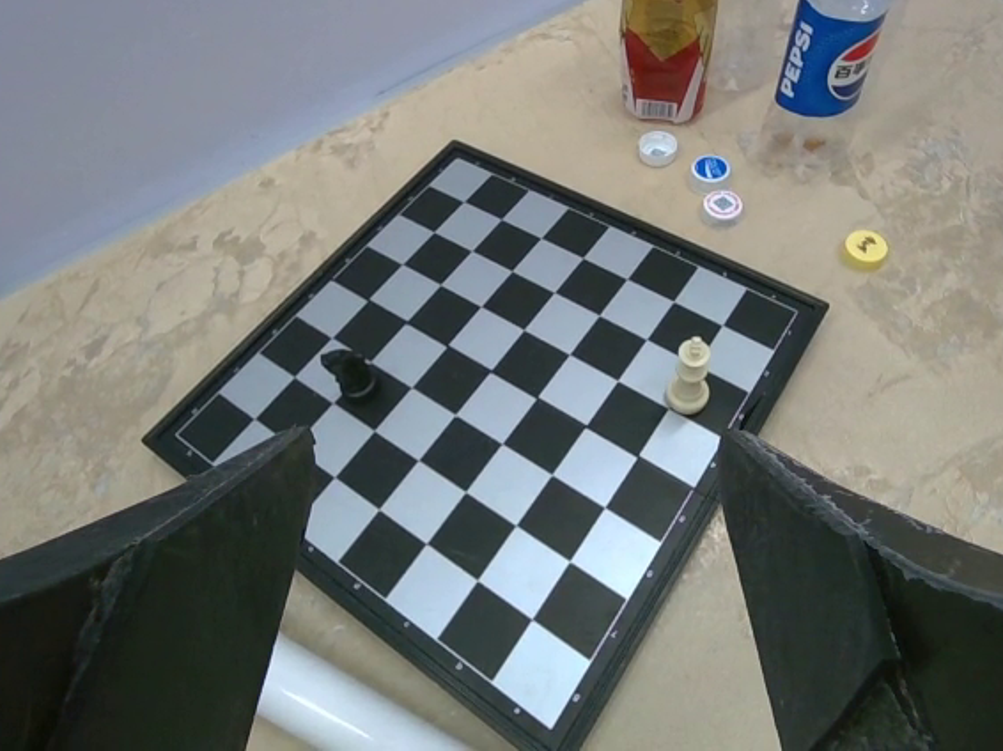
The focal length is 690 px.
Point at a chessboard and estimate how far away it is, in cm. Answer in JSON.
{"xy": [507, 280], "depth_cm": 47.6}
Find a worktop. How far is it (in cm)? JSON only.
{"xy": [966, 362], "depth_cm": 44.1}
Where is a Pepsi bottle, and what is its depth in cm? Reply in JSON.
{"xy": [833, 34], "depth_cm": 43.0}
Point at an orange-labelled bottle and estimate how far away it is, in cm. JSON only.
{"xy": [668, 7], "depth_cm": 49.8}
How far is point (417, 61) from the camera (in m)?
0.66
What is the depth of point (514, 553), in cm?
37.2
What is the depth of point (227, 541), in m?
0.11
